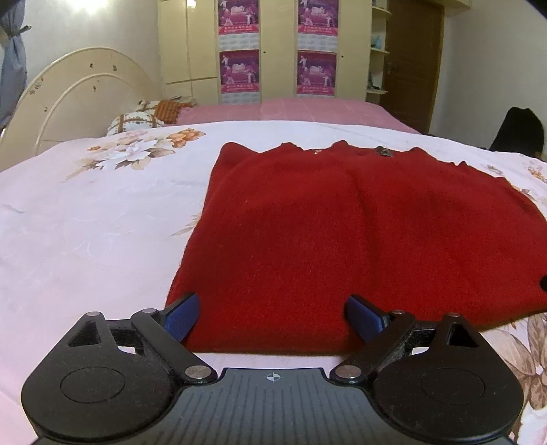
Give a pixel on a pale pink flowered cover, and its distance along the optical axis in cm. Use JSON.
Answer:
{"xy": [85, 219], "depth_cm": 22.9}

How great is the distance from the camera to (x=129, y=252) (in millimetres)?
190

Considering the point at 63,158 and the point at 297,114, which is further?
the point at 297,114

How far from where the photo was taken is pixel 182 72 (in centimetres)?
205.2

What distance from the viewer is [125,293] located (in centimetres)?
15.6

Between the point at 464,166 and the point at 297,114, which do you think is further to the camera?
the point at 297,114

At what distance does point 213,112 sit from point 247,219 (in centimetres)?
186.3

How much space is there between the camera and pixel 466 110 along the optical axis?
85.17 inches

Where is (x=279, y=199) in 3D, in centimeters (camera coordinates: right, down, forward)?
(0.4, -3.0, 19.1)

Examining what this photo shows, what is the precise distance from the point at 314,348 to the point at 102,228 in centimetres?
22.6

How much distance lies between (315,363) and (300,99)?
200.7 centimetres

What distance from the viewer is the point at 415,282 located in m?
0.155

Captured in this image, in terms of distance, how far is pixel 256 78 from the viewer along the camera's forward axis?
2154 mm

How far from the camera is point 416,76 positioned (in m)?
2.397

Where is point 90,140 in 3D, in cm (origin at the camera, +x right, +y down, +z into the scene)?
(-43.9, -23.3, 45.9)

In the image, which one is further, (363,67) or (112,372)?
(363,67)

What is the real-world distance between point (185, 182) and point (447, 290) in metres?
0.282

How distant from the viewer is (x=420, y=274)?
159 millimetres
